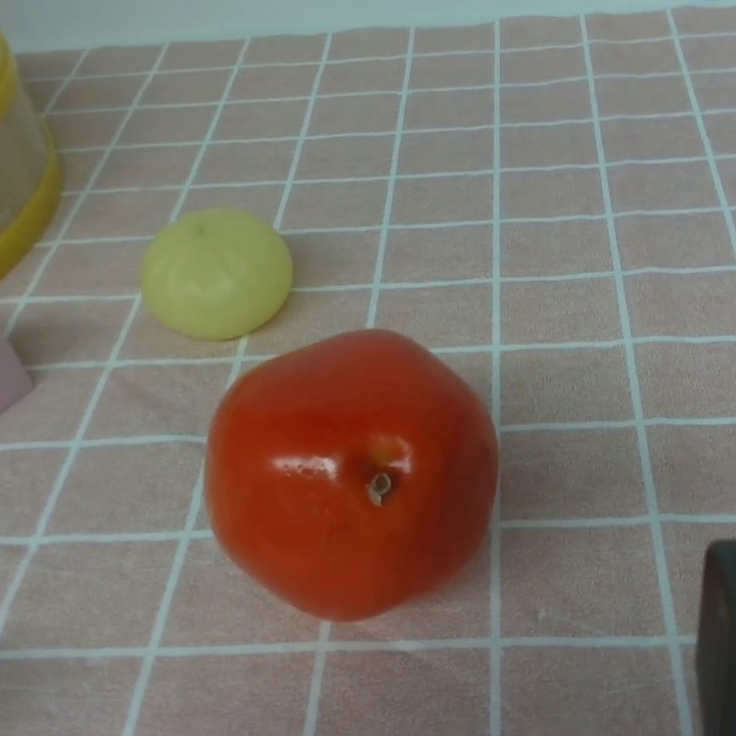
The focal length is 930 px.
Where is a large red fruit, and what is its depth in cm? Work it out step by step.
Position in the image: (353, 432)
Edges: (216, 536), (487, 413)
Size in pixels = √((487 - 216)² + (536 - 413)²) = 298 px
True size ≈ 7.7 cm
Distance from the camera = focal length · true size / size in pixels = 930 · 7.7 / 298 = 24.0 cm
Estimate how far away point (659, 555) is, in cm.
27.6
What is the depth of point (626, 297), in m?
0.359
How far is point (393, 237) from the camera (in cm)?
39.8
